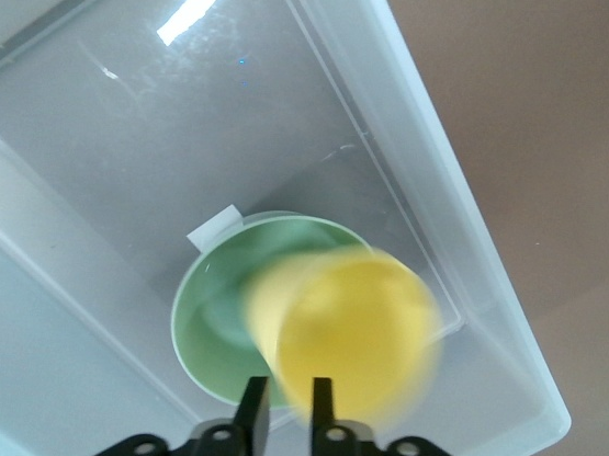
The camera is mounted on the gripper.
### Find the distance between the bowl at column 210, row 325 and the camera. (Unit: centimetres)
26.3

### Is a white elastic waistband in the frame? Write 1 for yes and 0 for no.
0

